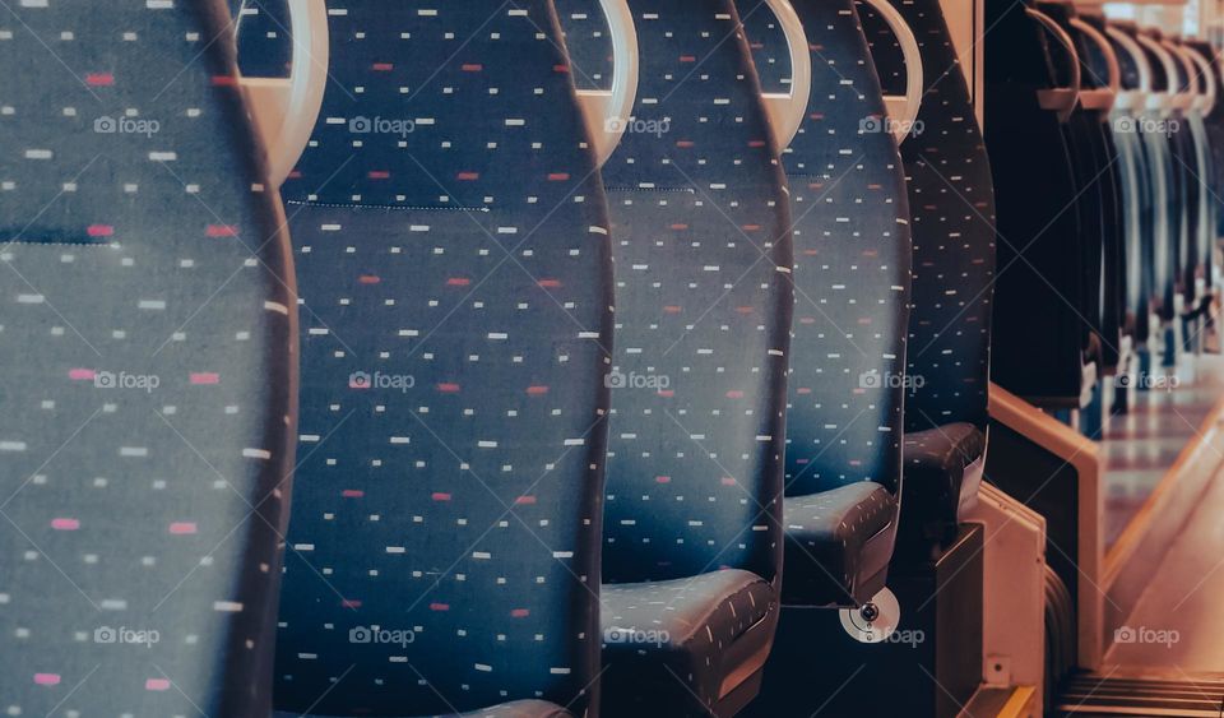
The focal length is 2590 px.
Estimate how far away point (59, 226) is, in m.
2.670
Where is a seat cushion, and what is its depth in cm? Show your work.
Location: (838, 545)
Endpoints: (798, 605), (877, 483)
Size in pixels = √((877 - 798)² + (605 - 483)²) = 145 px
Physical size ≈ 21.6 cm
Depth = focal length · physical size / size in pixels = 2590 · 21.6 / 145 = 385.8 cm
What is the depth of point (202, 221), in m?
2.654
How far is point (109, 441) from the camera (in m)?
2.662
